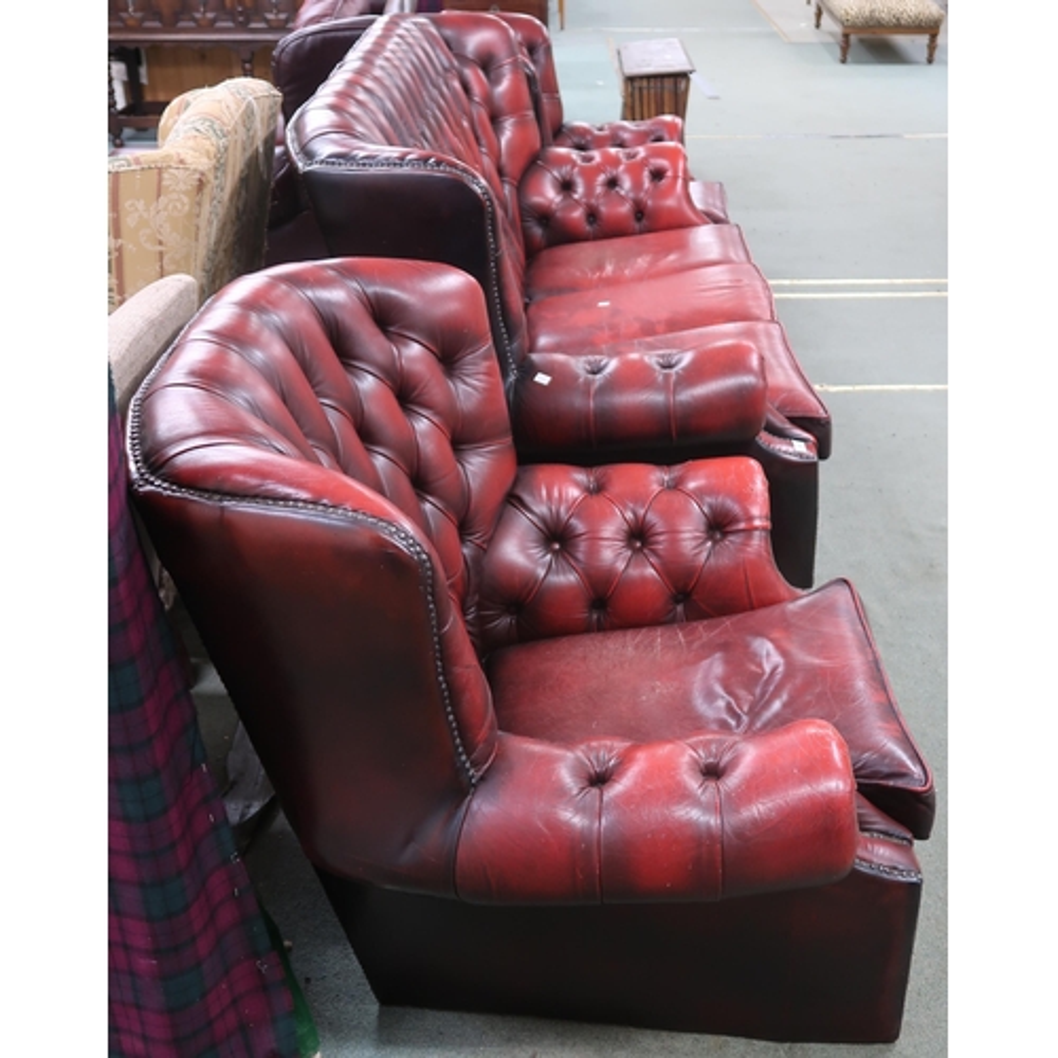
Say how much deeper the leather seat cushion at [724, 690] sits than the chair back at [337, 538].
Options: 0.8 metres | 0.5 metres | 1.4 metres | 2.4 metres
0.5 metres
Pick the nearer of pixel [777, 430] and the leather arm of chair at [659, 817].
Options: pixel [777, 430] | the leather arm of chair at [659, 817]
the leather arm of chair at [659, 817]
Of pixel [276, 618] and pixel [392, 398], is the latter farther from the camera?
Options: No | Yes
Yes
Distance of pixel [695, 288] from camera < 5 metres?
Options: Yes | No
Yes
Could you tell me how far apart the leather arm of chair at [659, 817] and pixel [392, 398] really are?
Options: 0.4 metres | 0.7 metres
0.7 metres
